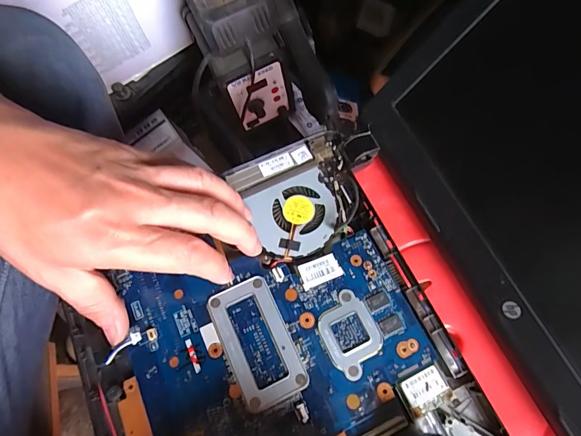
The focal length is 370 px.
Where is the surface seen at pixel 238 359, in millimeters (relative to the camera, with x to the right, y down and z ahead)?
(-33, 90, 237)

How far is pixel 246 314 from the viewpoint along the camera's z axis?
0.248 m

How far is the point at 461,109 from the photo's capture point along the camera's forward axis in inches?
19.70

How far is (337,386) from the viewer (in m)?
0.233

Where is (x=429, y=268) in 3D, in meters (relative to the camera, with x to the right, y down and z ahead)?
(0.101, 0.037, 0.271)

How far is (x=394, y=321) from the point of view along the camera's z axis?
245mm

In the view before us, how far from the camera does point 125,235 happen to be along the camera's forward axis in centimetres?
19.0

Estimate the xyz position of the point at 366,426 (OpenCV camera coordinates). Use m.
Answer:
(0.046, 0.126, 0.226)

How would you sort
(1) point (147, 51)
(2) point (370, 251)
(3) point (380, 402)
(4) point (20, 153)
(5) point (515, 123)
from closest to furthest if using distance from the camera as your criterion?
1. (4) point (20, 153)
2. (3) point (380, 402)
3. (2) point (370, 251)
4. (5) point (515, 123)
5. (1) point (147, 51)

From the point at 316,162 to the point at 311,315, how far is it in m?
0.112

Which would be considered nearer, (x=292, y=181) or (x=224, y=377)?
(x=224, y=377)

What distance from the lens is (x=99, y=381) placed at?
0.234m

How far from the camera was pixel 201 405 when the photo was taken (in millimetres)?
228

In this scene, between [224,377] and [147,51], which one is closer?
[224,377]

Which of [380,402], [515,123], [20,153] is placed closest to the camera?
[20,153]

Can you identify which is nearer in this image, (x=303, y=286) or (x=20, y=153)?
(x=20, y=153)

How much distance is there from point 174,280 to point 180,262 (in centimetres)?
5.7

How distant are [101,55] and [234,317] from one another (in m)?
0.525

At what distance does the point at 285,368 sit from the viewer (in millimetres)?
236

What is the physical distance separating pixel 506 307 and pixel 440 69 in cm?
33.0

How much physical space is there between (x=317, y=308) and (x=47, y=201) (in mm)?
166

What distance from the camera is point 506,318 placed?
0.756ft

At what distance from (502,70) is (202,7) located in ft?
1.214
